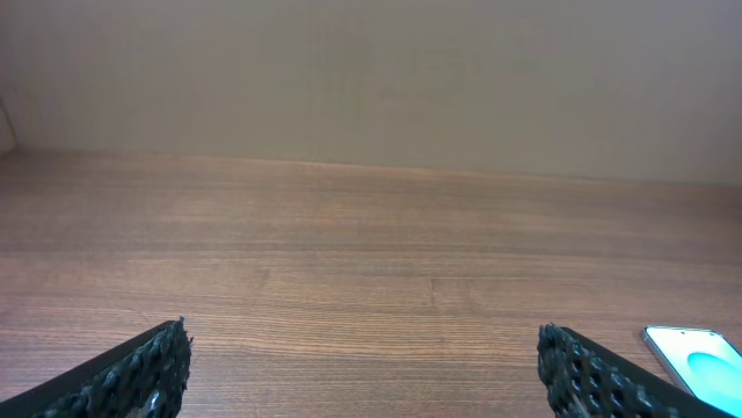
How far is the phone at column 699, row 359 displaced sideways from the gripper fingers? 275 mm to the right
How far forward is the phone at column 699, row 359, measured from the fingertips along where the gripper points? 155 mm
